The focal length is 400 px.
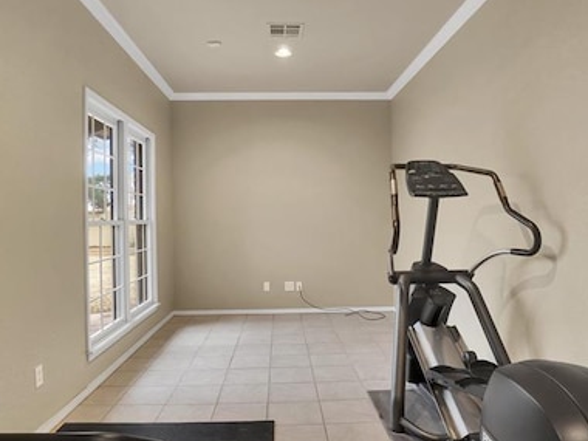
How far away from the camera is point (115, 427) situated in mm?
2273

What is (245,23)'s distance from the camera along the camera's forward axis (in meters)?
3.18

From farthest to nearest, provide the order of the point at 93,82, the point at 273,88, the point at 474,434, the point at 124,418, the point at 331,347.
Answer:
1. the point at 273,88
2. the point at 331,347
3. the point at 93,82
4. the point at 124,418
5. the point at 474,434

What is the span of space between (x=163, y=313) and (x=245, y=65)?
281cm

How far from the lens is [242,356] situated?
3.45m

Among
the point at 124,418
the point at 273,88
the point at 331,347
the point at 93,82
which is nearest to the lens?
the point at 124,418

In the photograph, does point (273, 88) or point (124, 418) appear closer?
point (124, 418)

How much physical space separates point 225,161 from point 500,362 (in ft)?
12.4

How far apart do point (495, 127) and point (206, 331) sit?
3273mm

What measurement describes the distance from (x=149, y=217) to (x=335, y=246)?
2.19m

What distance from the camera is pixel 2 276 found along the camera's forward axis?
1866 mm

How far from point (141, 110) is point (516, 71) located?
315 cm

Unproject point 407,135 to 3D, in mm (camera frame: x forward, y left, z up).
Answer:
(4415, -1246, 929)

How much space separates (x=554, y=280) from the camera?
6.75 ft

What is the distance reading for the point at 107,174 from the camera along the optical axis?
3.47 m

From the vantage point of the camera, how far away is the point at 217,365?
3240 mm

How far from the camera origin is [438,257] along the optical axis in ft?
11.5

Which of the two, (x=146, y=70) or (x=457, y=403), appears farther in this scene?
(x=146, y=70)

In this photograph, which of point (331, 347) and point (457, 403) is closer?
point (457, 403)

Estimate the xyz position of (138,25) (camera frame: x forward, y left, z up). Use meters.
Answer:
(3.19, 1.22, 1.52)

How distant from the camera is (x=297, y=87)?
475 cm

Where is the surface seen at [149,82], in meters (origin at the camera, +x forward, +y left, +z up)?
(4.14, 1.47, 1.40)

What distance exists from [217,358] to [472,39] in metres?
3.19
